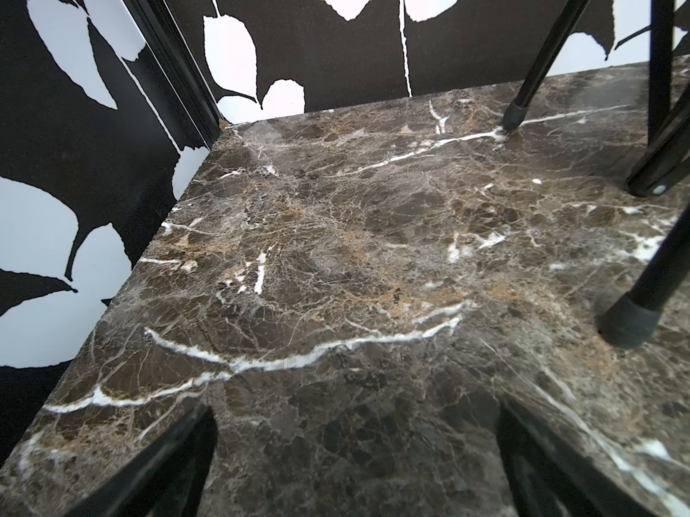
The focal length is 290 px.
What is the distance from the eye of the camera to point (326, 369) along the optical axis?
17.7 cm

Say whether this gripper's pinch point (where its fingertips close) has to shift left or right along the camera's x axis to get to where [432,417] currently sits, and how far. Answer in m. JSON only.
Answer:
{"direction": "right", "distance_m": 0.043}

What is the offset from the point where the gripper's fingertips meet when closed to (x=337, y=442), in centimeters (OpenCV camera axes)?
(-0.6, 4.2, 5.7)

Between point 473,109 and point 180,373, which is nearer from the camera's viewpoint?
point 180,373

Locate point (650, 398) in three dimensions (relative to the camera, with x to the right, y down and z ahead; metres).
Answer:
(0.145, 0.062, 0.136)

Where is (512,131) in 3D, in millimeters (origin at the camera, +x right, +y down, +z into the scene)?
(164, -117, 278)

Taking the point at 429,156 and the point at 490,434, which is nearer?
the point at 490,434

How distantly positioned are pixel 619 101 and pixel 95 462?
1.620 feet

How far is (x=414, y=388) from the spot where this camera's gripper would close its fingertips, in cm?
7.6

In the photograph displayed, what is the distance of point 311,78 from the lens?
1.275 ft

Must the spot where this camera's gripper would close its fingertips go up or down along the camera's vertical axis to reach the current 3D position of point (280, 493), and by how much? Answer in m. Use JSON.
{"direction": "down", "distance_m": 0.060}

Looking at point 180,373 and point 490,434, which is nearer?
point 490,434

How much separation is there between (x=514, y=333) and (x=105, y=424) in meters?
0.254

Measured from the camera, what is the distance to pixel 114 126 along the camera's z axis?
1.040 feet

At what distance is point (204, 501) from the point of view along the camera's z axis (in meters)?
0.150

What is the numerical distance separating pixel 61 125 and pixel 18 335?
0.176 metres

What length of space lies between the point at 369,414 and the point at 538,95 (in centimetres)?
34.7

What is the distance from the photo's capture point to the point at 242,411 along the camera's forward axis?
17.3cm

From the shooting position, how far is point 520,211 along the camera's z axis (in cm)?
21.8

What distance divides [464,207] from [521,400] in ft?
0.451

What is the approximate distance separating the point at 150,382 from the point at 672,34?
0.375 metres

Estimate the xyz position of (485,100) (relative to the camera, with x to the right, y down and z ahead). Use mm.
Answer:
(161, -169, 322)

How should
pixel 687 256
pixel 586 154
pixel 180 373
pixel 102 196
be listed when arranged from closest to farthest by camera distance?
pixel 687 256 → pixel 180 373 → pixel 586 154 → pixel 102 196

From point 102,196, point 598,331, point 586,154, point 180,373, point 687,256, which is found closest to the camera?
point 687,256

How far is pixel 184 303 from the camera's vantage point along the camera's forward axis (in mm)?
233

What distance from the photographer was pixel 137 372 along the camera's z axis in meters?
0.203

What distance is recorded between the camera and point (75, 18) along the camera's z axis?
28.6cm
